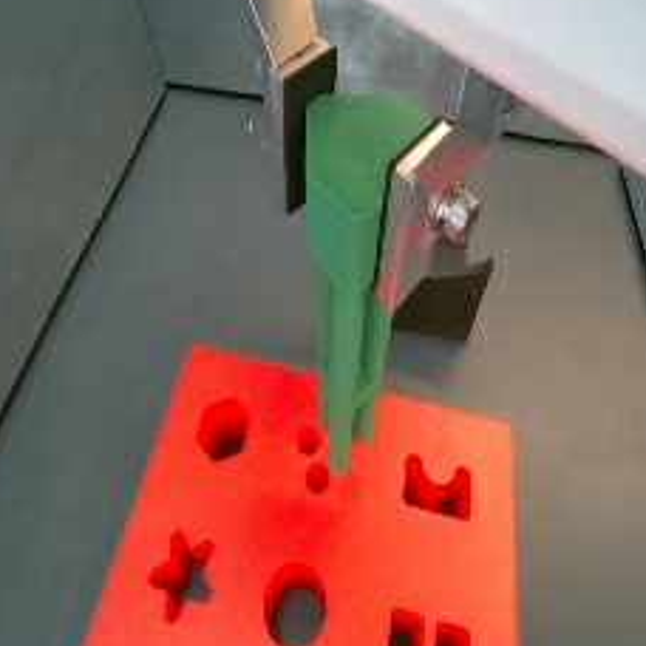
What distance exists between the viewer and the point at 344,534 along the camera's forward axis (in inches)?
10.43

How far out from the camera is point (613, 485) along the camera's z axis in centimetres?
32.9

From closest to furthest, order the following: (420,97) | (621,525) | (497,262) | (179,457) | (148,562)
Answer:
(148,562) < (179,457) < (621,525) < (497,262) < (420,97)

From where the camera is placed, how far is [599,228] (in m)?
0.450

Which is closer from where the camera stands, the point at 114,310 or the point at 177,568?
the point at 177,568

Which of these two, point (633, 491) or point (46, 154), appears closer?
point (633, 491)

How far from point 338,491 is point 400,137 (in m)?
0.191

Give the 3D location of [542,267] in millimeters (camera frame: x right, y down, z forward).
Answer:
(211, -40, 425)

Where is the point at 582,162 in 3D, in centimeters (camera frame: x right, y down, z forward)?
(29.2, -13.5, 49.7)

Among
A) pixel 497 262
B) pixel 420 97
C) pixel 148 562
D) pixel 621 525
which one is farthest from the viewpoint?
pixel 420 97

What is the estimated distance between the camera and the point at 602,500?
324 mm

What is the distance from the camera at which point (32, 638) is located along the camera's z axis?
0.925 ft

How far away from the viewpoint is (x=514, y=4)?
70mm

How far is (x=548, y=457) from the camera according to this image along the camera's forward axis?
339 millimetres

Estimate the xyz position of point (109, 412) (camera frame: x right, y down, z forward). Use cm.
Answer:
(-17.2, 5.4, 35.5)

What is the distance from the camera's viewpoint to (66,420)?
1.153ft

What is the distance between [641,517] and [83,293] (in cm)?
47.9

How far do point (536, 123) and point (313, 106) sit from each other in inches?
18.28

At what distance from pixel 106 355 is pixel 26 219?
0.394 ft

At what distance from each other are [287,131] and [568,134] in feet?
1.597

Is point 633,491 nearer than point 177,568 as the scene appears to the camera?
No

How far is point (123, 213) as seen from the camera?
18.04 inches

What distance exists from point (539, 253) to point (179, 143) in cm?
40.1
